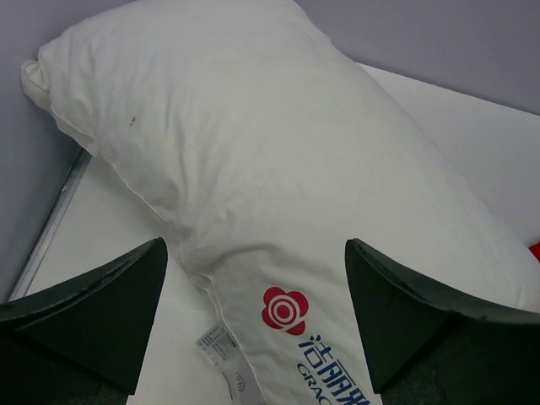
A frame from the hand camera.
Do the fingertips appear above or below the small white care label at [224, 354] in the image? above
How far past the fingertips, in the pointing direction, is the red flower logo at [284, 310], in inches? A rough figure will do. 1 in
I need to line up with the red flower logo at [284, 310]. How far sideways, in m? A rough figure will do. right by 0.02 m
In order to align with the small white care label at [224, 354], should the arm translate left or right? left
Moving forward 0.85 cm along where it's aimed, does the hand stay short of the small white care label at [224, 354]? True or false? true
